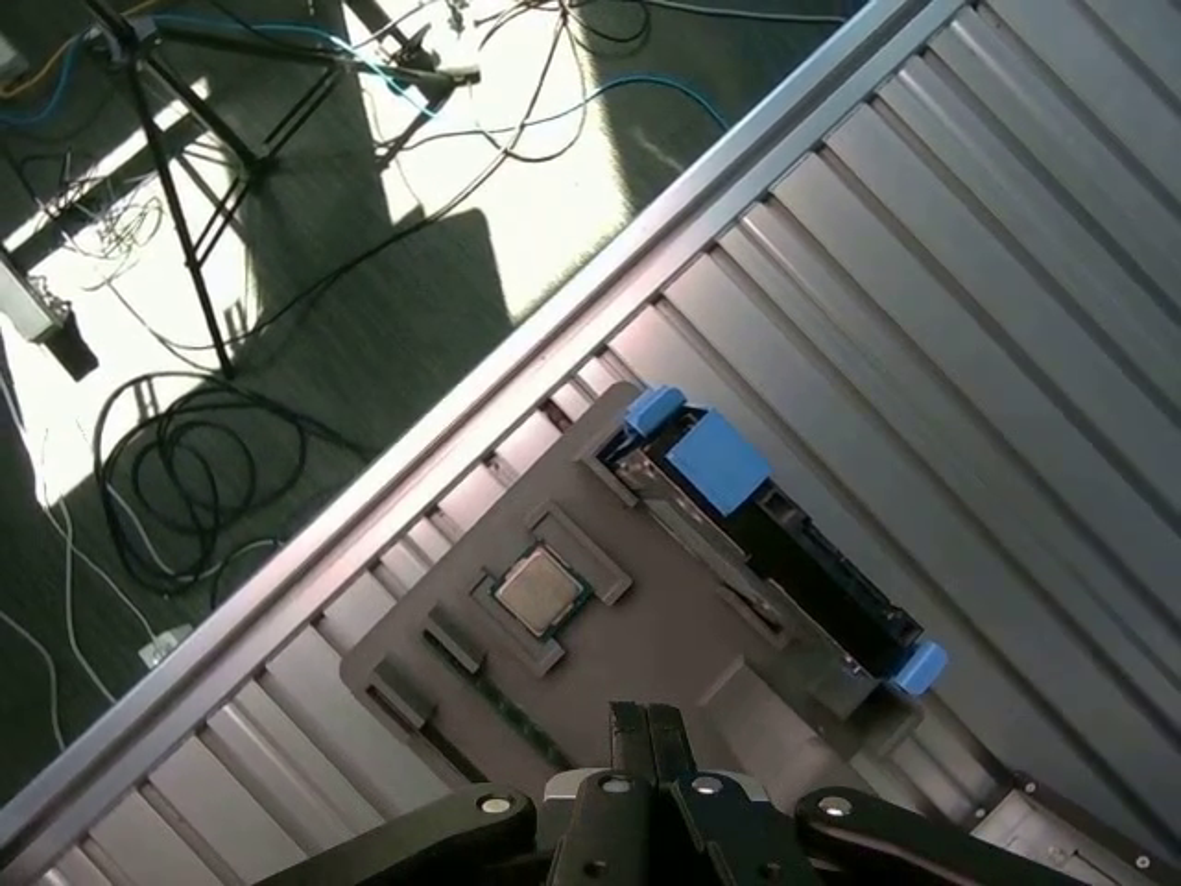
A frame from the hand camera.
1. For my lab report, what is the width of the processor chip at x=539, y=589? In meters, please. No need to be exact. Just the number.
0.03
